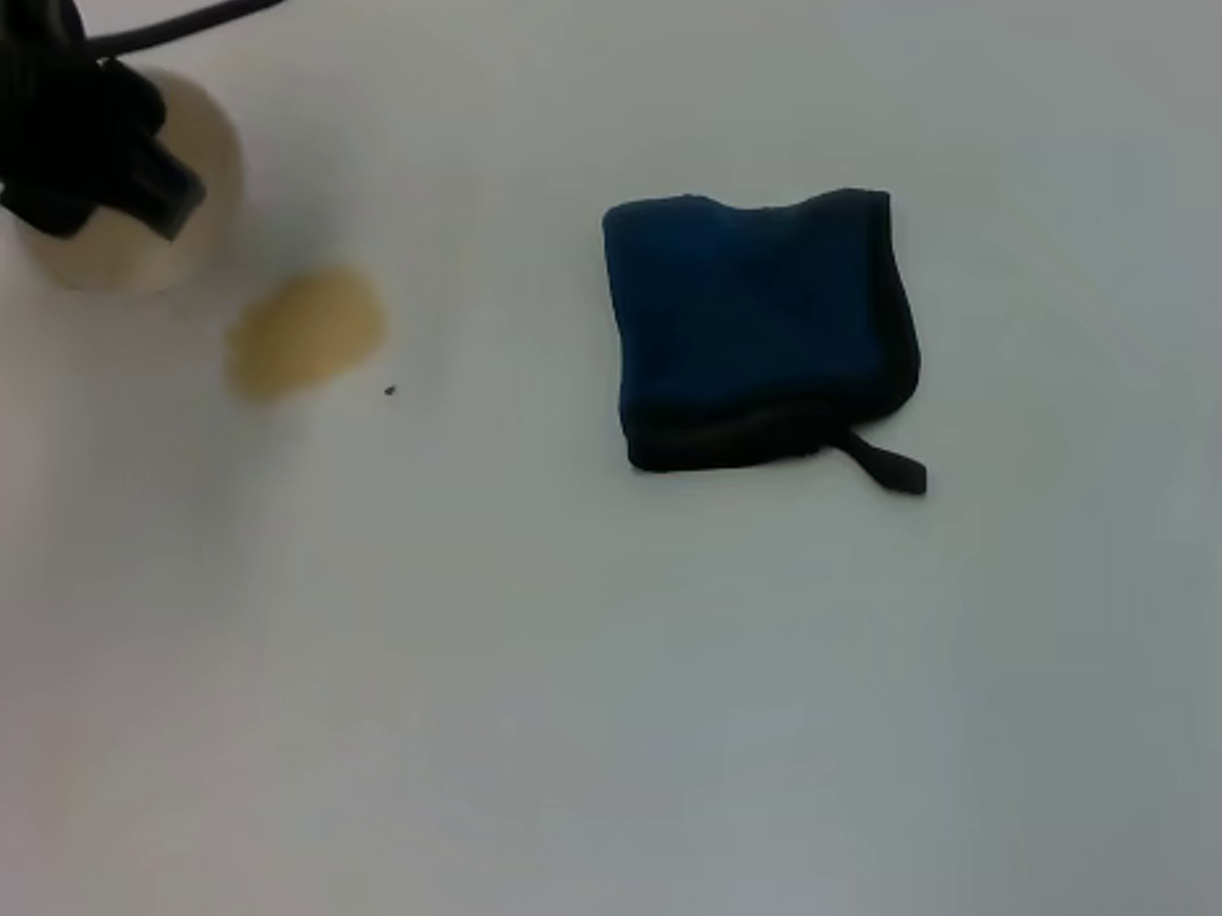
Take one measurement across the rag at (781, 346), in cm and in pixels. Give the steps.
Actual size ≈ 10.6 cm
Opposite edges: (620, 356), (916, 338)
Size in pixels = √((916 − 620)² + (356 − 338)²) = 297 px
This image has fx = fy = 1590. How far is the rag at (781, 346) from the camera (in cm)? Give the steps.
Distance from the camera = focal length × actual size / size in pixels = 1590 × 10.6 / 297 = 56.7 cm
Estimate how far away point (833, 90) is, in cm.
66.3
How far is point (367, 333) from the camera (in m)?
0.603
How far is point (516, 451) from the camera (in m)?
0.569
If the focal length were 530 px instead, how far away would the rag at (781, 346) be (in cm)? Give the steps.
Distance from the camera = focal length × actual size / size in pixels = 530 × 10.6 / 297 = 18.9 cm
